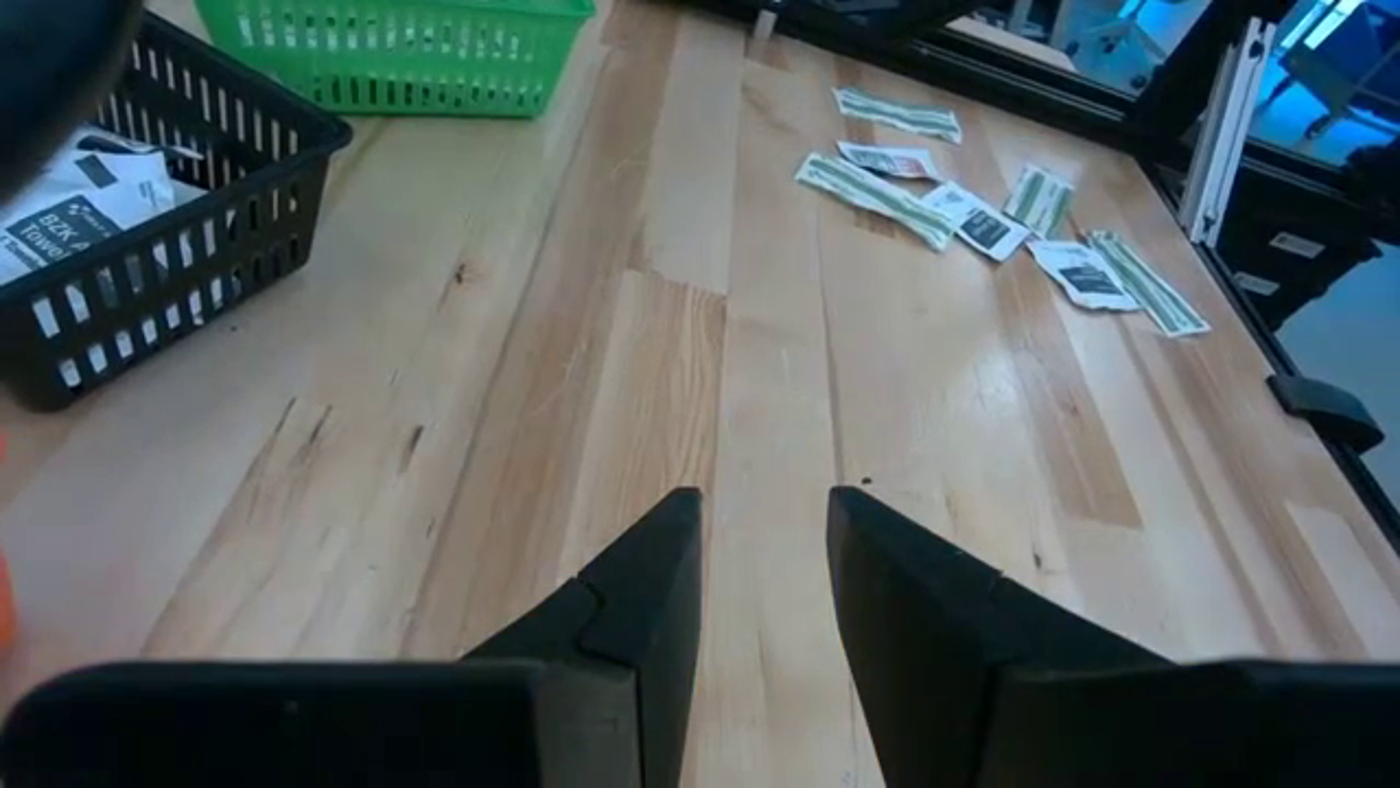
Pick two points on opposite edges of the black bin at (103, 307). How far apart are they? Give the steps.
True size ≈ 10.4 cm
Opposite edges: (91, 390), (259, 75)
Apparent size = √((259 - 91)² + (390 - 75)²) = 357 px
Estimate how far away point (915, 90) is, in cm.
51.1
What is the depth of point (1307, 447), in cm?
35.4
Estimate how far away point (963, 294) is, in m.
0.353
